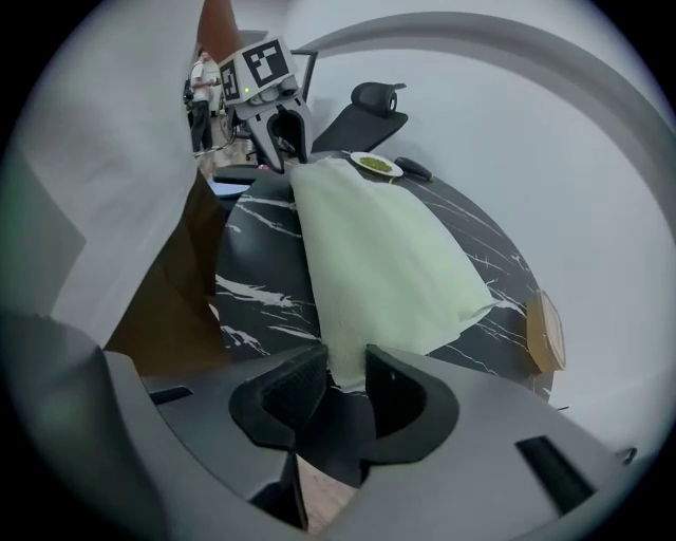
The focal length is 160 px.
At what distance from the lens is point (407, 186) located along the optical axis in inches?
14.72

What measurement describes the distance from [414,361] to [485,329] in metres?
0.184

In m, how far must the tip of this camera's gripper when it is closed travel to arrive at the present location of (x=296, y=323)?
0.040

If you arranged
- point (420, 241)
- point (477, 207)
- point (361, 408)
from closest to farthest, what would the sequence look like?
point (361, 408) < point (420, 241) < point (477, 207)

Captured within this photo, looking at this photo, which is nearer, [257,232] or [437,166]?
[257,232]

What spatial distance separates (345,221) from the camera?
17.2 centimetres

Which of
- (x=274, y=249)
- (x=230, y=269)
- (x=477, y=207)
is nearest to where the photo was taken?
(x=230, y=269)

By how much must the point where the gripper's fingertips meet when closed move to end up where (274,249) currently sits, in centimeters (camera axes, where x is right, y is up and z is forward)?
(-6.9, 7.4, 6.0)

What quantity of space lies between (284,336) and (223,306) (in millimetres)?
62

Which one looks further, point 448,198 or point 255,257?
point 448,198

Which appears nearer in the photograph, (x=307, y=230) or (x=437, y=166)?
(x=307, y=230)

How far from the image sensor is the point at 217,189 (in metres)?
0.494

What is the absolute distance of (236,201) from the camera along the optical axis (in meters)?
0.504

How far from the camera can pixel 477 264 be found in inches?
9.88

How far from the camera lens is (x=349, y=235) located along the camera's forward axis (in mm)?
163

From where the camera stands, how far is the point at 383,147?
835 mm

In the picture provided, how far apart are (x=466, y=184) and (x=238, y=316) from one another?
0.907 meters

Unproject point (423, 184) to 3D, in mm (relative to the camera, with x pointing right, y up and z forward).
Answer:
(244, 258, 424)

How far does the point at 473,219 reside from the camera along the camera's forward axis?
0.388m

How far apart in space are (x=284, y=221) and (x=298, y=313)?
12.4 cm

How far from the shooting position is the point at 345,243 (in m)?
0.157

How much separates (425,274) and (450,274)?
0.047m

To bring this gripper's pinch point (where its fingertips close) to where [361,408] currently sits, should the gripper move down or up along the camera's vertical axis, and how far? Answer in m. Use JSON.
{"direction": "down", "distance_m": 0.056}

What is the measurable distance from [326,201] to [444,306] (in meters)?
0.183

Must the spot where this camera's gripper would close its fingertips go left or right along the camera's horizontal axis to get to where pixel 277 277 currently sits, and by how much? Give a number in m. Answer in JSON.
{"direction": "left", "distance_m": 0.058}

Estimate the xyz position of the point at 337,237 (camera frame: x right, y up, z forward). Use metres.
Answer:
(-0.006, 0.032, 0.159)

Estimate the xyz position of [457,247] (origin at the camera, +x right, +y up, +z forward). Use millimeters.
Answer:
(183, 33, 222)
